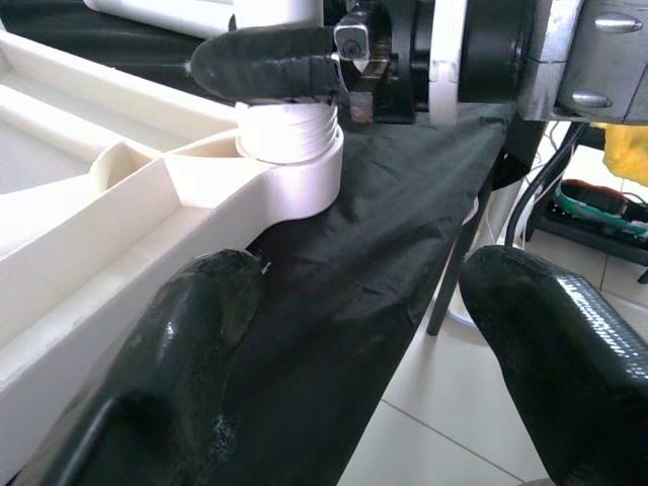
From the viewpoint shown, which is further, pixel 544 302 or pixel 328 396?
pixel 328 396

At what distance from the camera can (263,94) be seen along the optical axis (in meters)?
0.162

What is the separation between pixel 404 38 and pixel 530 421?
0.395 ft

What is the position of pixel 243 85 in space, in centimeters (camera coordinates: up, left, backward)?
(6.0, 3.2, -15.5)

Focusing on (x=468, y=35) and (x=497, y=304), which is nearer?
(x=497, y=304)

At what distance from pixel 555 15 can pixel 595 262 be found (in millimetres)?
982

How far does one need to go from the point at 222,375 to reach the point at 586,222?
1.025m

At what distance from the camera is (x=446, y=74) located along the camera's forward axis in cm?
14.0

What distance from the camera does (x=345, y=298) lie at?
0.673 feet

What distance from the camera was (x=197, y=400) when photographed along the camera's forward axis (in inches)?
2.49

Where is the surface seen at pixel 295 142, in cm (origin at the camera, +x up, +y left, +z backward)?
(4.9, 1.6, -20.1)

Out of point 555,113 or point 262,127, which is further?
point 262,127

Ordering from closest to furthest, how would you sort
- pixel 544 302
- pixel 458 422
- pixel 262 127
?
pixel 544 302 < pixel 262 127 < pixel 458 422

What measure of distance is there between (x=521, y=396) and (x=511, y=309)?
0.016 meters

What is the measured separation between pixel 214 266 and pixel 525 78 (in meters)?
0.116

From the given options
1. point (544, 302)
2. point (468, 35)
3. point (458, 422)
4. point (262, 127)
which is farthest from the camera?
point (458, 422)

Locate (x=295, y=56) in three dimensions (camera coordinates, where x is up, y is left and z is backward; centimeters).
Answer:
(6.7, 1.2, -14.5)

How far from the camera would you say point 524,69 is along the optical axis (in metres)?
0.131

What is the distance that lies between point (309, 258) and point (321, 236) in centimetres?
1.8

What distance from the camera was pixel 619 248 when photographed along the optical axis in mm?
900

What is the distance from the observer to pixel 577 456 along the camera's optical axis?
64 millimetres

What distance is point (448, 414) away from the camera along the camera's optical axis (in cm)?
83.6

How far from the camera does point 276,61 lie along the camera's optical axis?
0.470 ft
